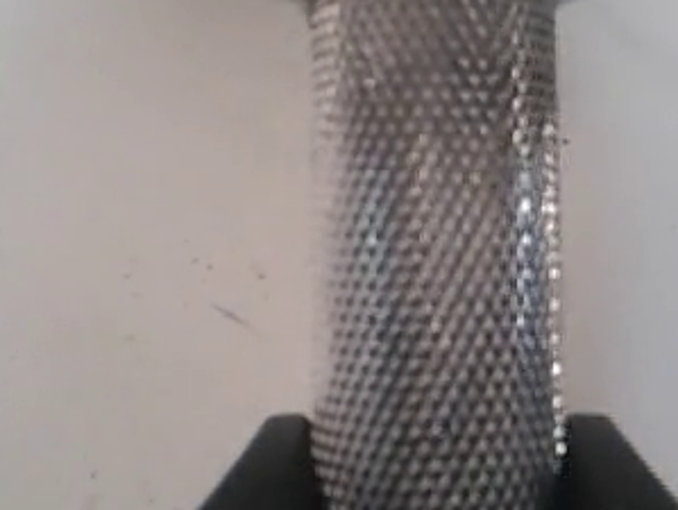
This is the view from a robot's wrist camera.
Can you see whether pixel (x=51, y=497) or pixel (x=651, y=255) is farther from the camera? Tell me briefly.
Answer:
Of pixel (x=51, y=497) and pixel (x=651, y=255), the more distant from the viewpoint is pixel (x=651, y=255).
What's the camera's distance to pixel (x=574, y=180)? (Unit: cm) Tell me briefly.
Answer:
The range from the camera to pixel (x=574, y=180) is 17.3 cm.
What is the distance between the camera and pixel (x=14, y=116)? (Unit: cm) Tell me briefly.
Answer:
Pixel (x=14, y=116) appears at a camera distance of 14.6 cm.
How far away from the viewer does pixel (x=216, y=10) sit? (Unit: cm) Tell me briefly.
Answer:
The z-distance from the camera to pixel (x=216, y=10) is 15.3 cm.
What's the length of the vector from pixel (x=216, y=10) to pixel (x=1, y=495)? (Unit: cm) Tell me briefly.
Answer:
Straight-line distance, pixel (x=216, y=10) to pixel (x=1, y=495): 6.8 cm.
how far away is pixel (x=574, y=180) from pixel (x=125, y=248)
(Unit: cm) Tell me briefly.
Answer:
Going straight from pixel (x=125, y=248) to pixel (x=574, y=180) covers 7.0 cm.
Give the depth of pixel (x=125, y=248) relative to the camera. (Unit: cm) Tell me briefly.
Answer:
The camera is separated from pixel (x=125, y=248) by 14.9 cm.
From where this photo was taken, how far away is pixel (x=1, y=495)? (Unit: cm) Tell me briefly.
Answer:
Seen from the camera, pixel (x=1, y=495) lies at a depth of 14.5 cm.
